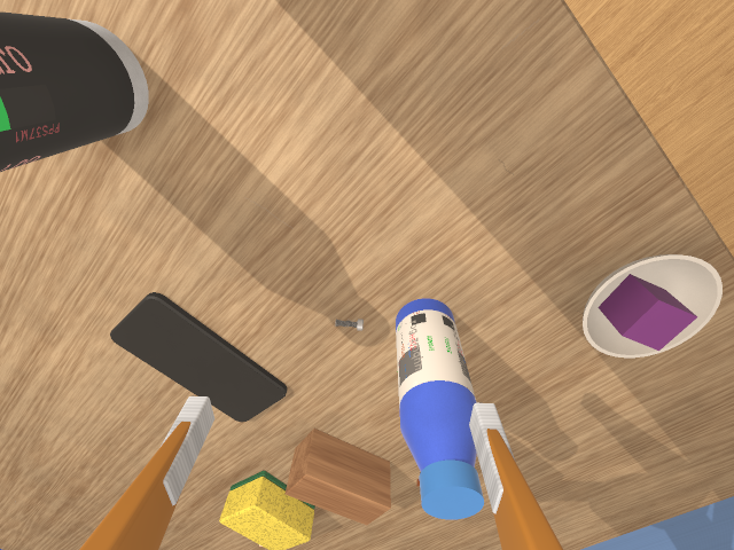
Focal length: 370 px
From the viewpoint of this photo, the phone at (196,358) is 0.32 meters away.
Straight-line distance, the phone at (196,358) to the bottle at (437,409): 0.22 meters.
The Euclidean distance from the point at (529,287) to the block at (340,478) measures 0.24 meters.
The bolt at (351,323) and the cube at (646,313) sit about 0.20 meters from each other.
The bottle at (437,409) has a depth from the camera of 0.20 meters.
